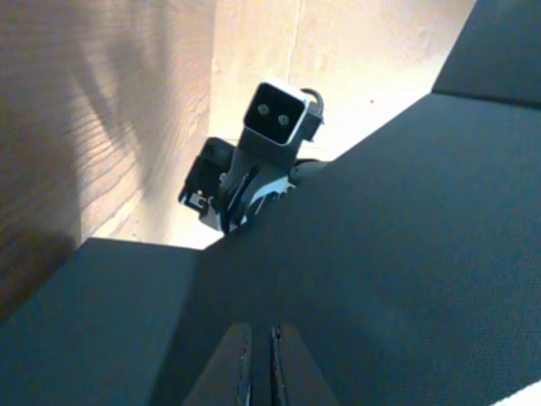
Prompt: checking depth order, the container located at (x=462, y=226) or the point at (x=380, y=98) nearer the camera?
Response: the container located at (x=462, y=226)

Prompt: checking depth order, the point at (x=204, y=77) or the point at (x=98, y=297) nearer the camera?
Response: the point at (x=98, y=297)

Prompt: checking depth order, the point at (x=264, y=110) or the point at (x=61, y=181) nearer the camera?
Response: the point at (x=61, y=181)

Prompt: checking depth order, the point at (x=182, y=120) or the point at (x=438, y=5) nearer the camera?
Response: the point at (x=182, y=120)

